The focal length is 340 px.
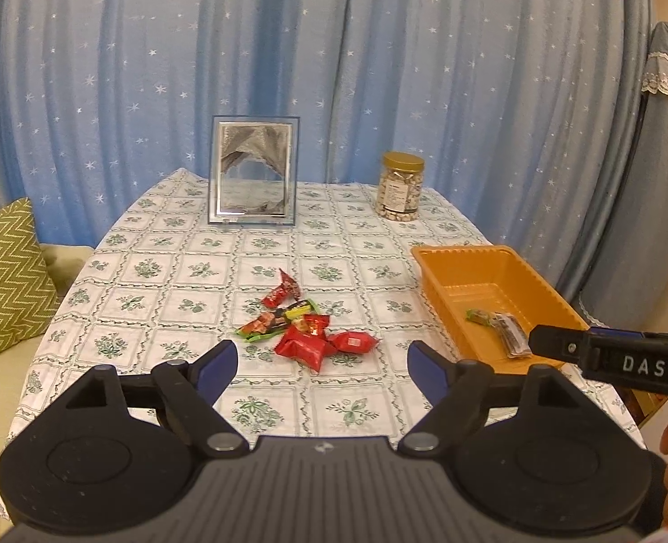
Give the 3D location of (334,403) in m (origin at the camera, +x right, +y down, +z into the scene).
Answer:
(0.002, 0.142, 0.343)

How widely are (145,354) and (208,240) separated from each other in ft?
0.913

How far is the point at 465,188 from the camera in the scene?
107.9 cm

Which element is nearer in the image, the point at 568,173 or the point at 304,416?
the point at 304,416

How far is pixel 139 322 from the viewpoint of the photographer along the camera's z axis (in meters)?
0.399

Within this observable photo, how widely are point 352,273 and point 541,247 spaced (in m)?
1.138

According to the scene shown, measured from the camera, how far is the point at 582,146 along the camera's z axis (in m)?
1.000

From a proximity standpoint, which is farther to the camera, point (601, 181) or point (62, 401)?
point (601, 181)

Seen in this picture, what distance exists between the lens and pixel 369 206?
0.792 metres

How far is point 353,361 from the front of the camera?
397 mm

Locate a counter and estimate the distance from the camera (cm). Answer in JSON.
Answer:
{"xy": [187, 267], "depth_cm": 51.1}

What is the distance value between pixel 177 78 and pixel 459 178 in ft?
3.047

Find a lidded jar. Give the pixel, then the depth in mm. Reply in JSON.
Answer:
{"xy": [400, 185], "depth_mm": 699}

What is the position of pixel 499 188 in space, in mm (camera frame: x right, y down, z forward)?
(567, -278, 1026)

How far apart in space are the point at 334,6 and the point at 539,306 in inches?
31.57

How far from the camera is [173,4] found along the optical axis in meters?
0.591

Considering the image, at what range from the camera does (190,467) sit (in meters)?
0.050

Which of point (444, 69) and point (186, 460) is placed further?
point (444, 69)

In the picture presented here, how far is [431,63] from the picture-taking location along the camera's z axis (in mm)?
774
